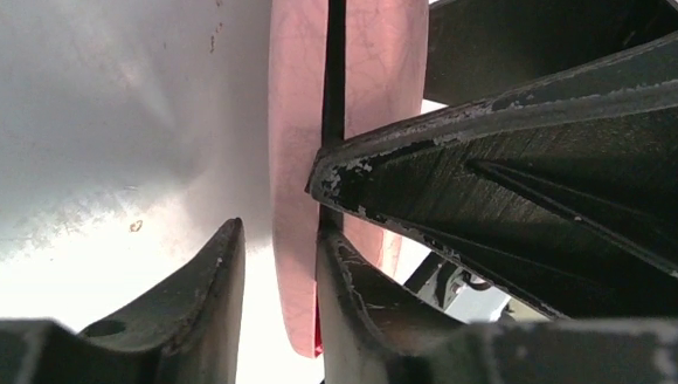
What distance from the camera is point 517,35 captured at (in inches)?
6.23

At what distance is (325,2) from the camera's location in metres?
0.107

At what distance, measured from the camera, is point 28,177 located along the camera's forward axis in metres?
0.107

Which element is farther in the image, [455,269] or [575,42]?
[455,269]

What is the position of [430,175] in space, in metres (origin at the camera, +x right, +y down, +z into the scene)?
(0.019, -0.004, 0.111)

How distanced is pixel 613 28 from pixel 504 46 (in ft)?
0.098

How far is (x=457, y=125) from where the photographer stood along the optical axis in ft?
0.339

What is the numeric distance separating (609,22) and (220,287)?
0.136 meters

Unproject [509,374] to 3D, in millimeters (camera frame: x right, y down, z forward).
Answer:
(11, 11, 34)

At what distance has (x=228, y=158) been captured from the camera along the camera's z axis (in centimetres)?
15.9

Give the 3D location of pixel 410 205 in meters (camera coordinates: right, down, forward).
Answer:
(0.016, 0.003, 0.117)

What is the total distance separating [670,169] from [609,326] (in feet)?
0.263

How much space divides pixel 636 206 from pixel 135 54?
11.4 centimetres

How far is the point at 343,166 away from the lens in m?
0.113

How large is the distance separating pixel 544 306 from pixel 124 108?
0.108 metres

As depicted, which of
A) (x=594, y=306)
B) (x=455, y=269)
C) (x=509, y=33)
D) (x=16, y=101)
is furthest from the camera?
(x=455, y=269)

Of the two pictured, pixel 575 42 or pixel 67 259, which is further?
pixel 575 42

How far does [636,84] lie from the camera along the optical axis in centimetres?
9.0

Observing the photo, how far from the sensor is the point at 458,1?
0.153m

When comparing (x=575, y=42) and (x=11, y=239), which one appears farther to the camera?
(x=575, y=42)

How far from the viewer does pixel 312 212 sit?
0.130 m

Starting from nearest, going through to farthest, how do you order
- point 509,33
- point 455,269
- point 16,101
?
point 16,101, point 509,33, point 455,269

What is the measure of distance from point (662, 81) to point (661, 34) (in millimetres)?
77
